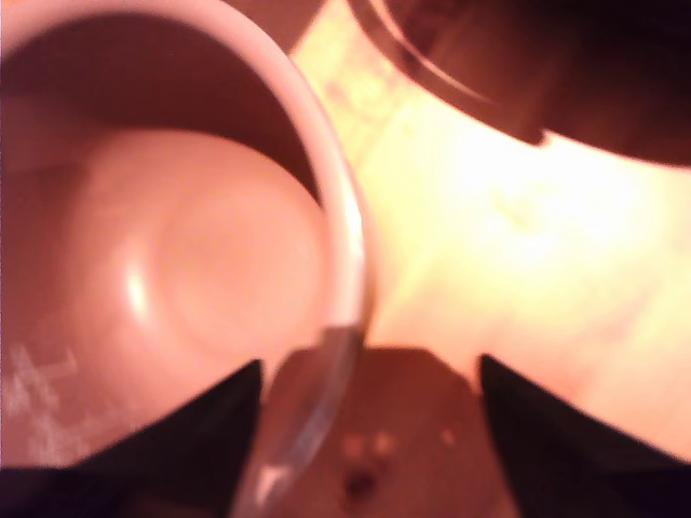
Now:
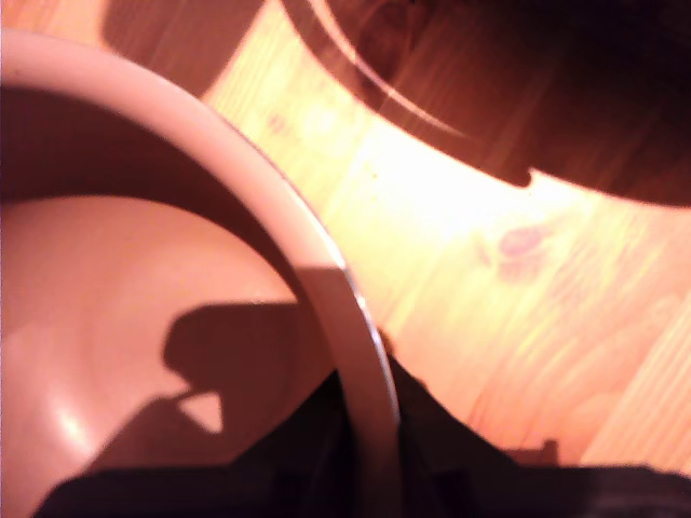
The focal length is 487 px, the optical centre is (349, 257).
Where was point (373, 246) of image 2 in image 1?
[403, 193]
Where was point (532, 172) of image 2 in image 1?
[546, 132]
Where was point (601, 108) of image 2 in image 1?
[614, 79]
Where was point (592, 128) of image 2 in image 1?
[604, 97]
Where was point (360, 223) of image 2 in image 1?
[393, 174]
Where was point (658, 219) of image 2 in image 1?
[663, 179]
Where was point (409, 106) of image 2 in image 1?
[442, 75]
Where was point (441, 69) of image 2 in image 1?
[472, 46]
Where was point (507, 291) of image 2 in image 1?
[518, 238]
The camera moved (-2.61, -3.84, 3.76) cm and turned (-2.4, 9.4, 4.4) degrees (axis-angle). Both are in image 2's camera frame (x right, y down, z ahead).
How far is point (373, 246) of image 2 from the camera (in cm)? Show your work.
In image 1: (403, 193)
Lens distortion: small
Corrected for the turn = (403, 193) rotated by (2.4, -9.4, -4.4) degrees = (317, 171)
Parallax in y = 171 − 246 = -75 px
Pixels from centre = 171 − 257 = -86 px
Depth = (focal length × move down − pixels from centre × move ahead) ÷ parallax = (487 × (-3.84) − (-86) × 3.76) ÷ (-75) = (-1870.08 − (-323.36)) ÷ (-75) = -1546.72 ÷ (-75) = 20.6 cm
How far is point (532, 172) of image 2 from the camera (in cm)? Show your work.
In image 1: (546, 132)
Lens distortion: small
Corrected for the turn = (546, 132) rotated by (2.4, -9.4, -4.4) degrees = (450, 105)
Parallax in x = 450 − 532 = -82 px
Pixels from centre = 450 − 349 = 101 px
Depth = (focal length × move right − pixels from centre × move ahead) ÷ parallax = (487 × (-2.61) − 101 × 3.76) ÷ (-82) = (-1271.07 − 379.76) ÷ (-82) = -1650.83 ÷ (-82) = 20.1 cm
